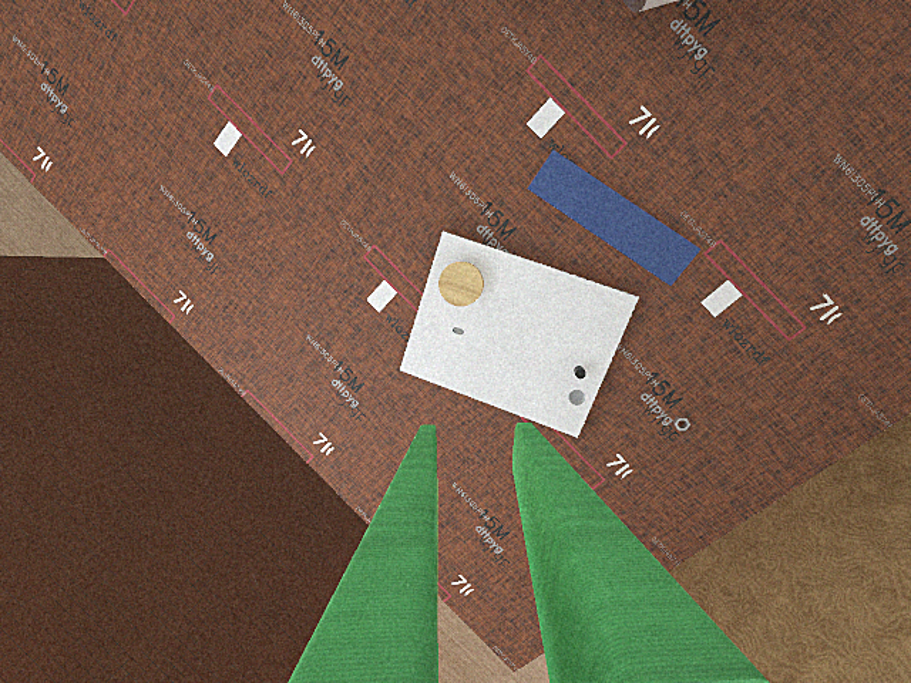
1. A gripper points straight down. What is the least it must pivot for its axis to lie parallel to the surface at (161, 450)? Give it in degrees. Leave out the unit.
0
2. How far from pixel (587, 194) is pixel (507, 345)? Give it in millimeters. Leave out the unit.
124
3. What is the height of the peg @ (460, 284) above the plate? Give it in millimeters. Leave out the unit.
8
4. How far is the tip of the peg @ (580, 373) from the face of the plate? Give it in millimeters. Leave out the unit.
10
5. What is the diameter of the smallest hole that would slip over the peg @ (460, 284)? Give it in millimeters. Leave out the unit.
34
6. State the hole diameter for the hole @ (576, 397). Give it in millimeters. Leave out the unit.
13
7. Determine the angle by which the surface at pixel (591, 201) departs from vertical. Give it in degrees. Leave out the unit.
90
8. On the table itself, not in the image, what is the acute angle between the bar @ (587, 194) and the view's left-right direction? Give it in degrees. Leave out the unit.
34
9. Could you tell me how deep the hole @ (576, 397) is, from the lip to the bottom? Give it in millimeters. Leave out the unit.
9
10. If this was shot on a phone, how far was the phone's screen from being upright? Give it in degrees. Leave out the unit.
76
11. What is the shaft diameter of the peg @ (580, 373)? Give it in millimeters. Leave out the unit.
8
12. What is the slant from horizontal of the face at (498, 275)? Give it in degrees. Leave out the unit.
0
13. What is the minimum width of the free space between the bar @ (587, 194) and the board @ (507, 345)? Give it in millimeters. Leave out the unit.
20
